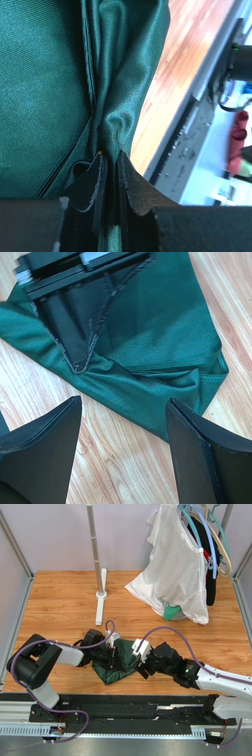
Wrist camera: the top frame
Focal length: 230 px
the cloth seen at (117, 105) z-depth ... 0.14 metres
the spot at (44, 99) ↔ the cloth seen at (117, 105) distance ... 0.04 metres
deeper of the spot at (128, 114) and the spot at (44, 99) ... the spot at (128, 114)
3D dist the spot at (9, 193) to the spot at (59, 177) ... 0.03 metres
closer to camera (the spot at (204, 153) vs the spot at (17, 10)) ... the spot at (17, 10)
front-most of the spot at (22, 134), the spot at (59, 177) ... the spot at (22, 134)
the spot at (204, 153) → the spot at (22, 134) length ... 0.39 metres
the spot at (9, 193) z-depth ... 0.11 metres
